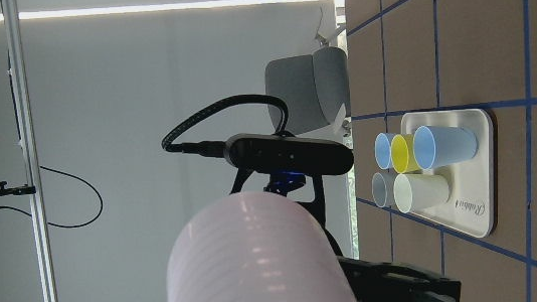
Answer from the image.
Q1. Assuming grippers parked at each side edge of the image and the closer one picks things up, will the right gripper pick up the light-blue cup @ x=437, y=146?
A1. yes

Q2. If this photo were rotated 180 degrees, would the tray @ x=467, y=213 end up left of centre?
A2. yes

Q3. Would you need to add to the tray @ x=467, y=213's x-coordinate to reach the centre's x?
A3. no

